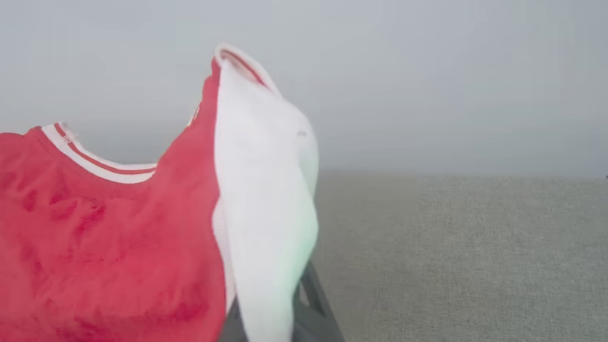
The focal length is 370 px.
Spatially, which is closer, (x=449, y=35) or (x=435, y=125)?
(x=449, y=35)

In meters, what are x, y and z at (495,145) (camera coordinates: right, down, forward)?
(0.266, -0.034, 0.542)

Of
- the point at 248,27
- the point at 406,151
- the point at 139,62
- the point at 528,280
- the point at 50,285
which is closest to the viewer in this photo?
the point at 50,285

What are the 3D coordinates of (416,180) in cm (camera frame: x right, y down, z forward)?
(12.3, 1.1, 42.1)

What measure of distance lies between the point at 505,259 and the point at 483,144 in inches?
9.37

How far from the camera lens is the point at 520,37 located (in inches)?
16.22

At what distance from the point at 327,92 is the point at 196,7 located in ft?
0.64

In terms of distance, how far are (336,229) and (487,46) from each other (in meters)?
0.26

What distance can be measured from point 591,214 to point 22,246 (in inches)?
18.79

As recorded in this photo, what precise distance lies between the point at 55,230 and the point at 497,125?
0.51 metres

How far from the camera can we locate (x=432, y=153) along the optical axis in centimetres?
57.4

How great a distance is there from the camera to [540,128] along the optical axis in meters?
0.50

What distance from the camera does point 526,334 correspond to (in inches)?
11.95

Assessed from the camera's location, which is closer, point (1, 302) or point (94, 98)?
point (1, 302)

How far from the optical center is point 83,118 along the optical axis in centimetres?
65.1

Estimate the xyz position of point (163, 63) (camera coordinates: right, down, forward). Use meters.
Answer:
(-0.196, -0.150, 0.512)

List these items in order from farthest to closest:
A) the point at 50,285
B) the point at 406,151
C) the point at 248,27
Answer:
the point at 406,151
the point at 248,27
the point at 50,285

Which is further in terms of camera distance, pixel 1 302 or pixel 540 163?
pixel 540 163

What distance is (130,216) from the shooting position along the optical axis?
0.740 feet

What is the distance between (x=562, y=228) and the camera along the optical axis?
361mm

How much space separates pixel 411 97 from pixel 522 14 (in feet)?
0.47

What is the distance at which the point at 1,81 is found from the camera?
2.004ft

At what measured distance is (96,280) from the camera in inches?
8.03
